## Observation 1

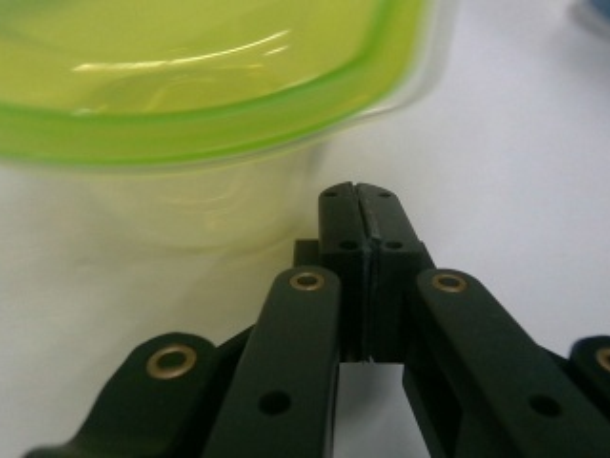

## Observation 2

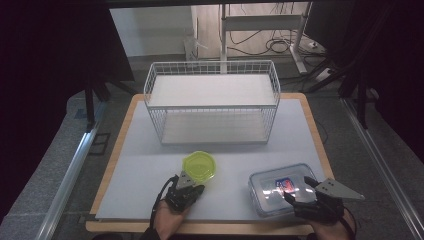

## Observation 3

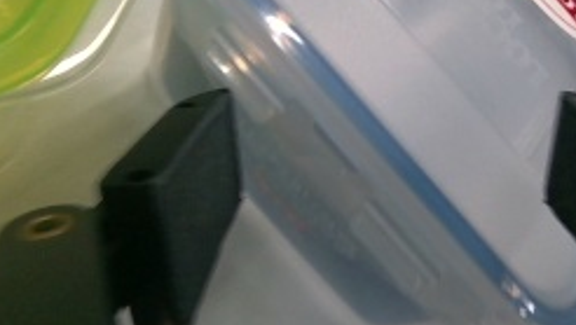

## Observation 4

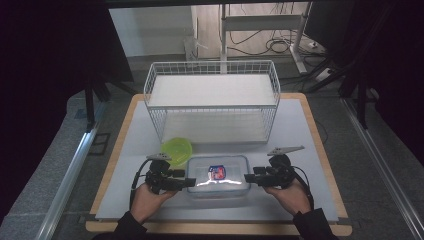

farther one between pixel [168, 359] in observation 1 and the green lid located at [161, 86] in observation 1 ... the green lid located at [161, 86] in observation 1
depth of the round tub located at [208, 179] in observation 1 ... 12 centimetres
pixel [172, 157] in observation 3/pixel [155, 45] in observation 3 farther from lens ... pixel [155, 45] in observation 3
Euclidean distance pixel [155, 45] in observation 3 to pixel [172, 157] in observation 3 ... 9 centimetres
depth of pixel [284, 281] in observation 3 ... 15 centimetres
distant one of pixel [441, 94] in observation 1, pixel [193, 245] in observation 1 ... pixel [441, 94] in observation 1
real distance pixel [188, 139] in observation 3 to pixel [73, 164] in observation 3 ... 6 centimetres
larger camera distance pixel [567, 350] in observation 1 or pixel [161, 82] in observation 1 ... pixel [161, 82] in observation 1
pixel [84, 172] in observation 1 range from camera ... 12 centimetres
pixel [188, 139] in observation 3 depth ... 9 centimetres
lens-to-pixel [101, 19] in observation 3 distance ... 16 centimetres
